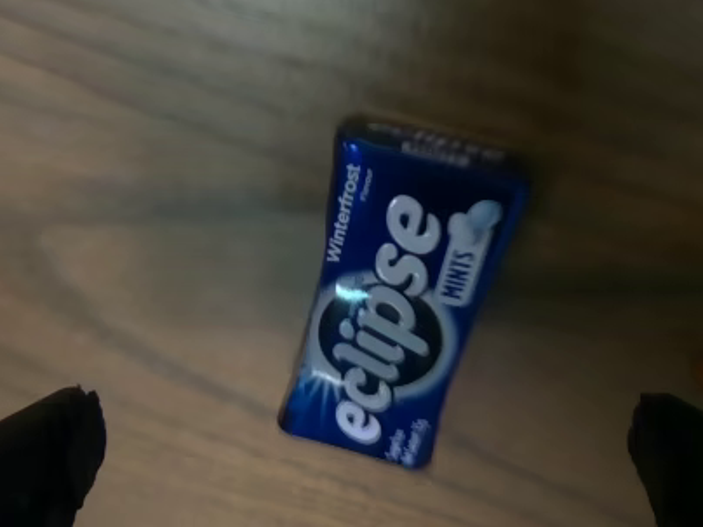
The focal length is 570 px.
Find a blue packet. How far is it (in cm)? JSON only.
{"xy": [428, 190], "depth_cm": 11.9}
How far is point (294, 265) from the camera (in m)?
0.147
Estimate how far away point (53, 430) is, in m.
0.082
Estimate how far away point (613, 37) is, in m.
0.118
